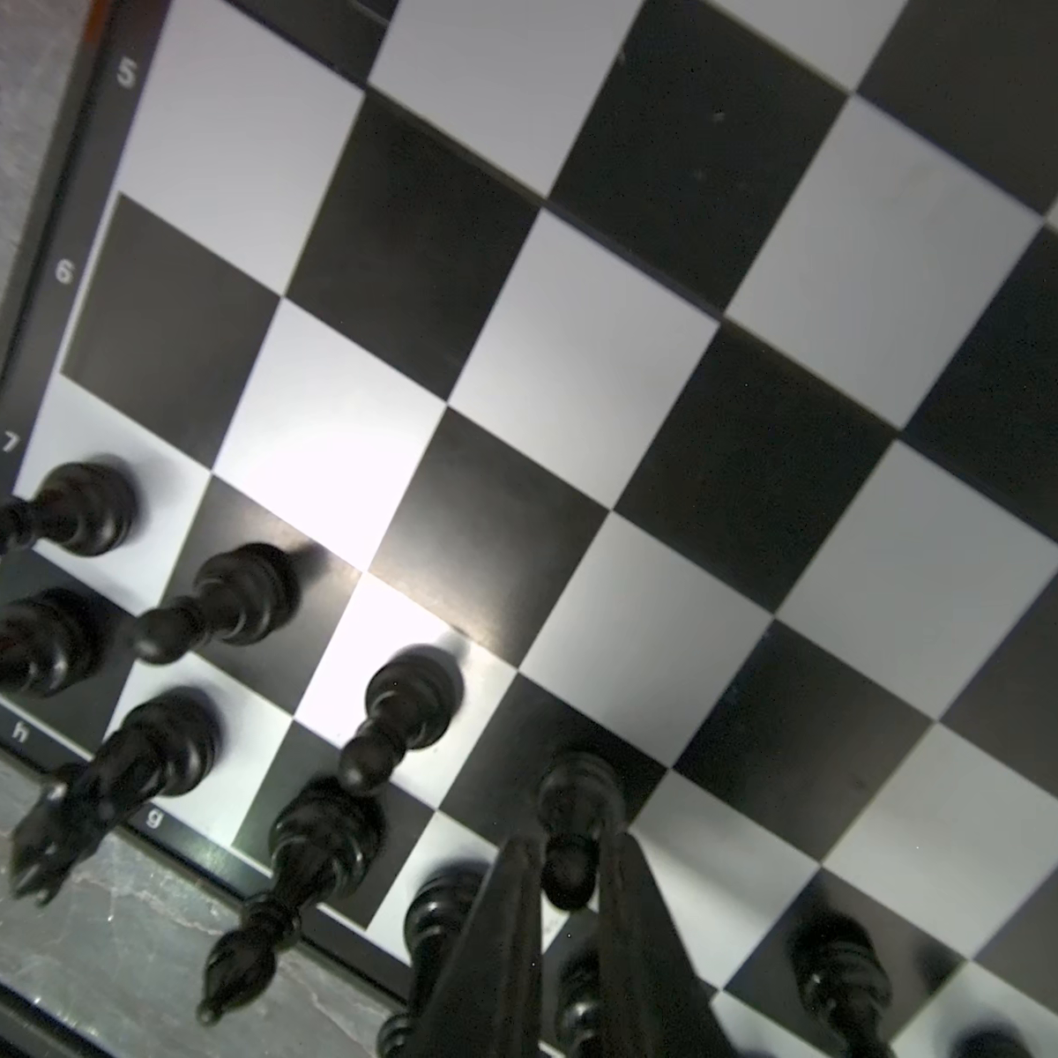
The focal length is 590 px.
Which horizontal direction should the board at (746, 459) be moved so that it is in the centre of the image, not off to one side?
[A] right
[B] left
Answer:
B
Across the image, toward the black pawn at (577, 791), which way does the board at (746, 459) need to go? Left or right?
[A] right
[B] left
Answer:
B
To be placed on the board at (746, 459), does the black pawn at (577, 791) have to go down or up in the frame?
[A] down
[B] up
Answer:
B
